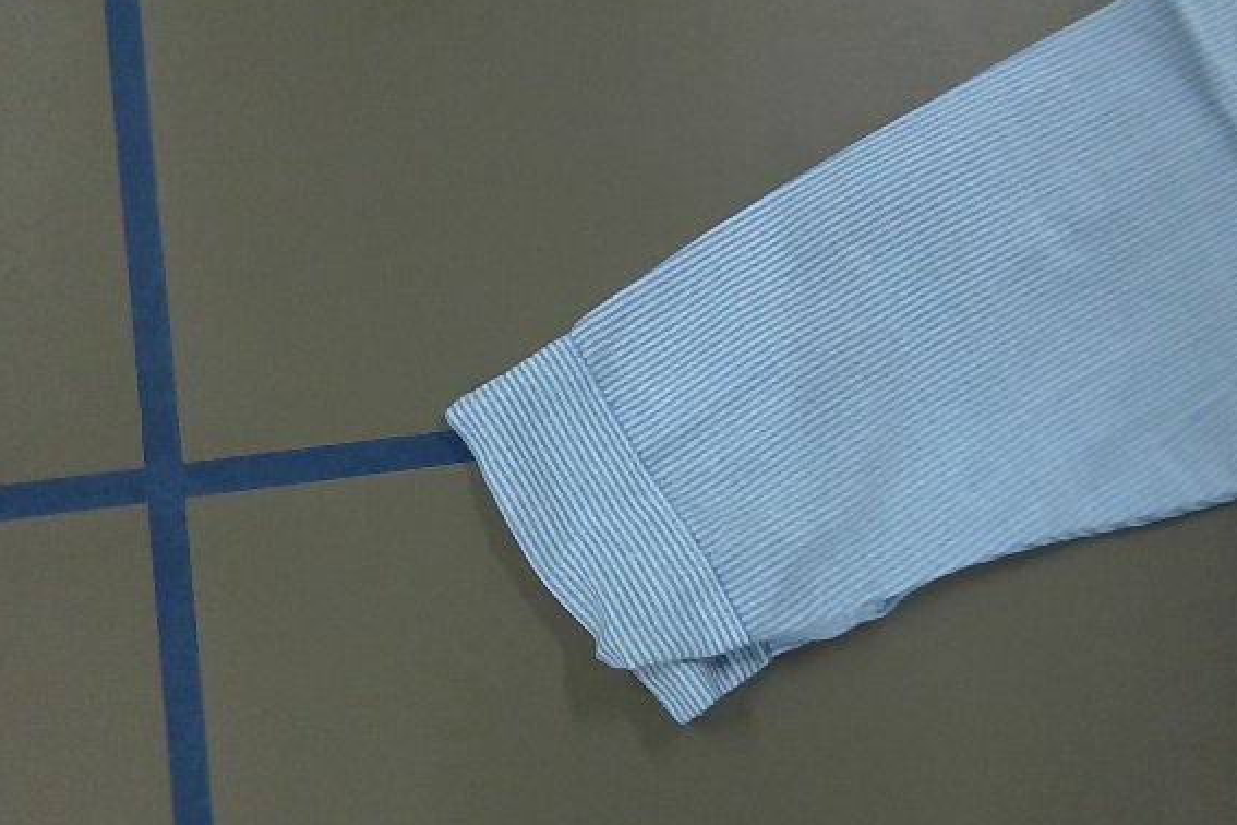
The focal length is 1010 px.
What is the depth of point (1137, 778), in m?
0.32
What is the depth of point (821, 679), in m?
0.31
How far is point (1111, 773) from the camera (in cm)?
32.1
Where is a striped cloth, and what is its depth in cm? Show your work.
Position in the image: (1078, 300)
Edge pixels: (896, 120), (1117, 526)
Span in the image = √((1117 − 896)² + (526 − 120)²) = 462 px
Real span ≈ 15.0 cm
Depth = focal length × real span ÷ span in the image = 1010 × 15.0 ÷ 462 = 32.8 cm
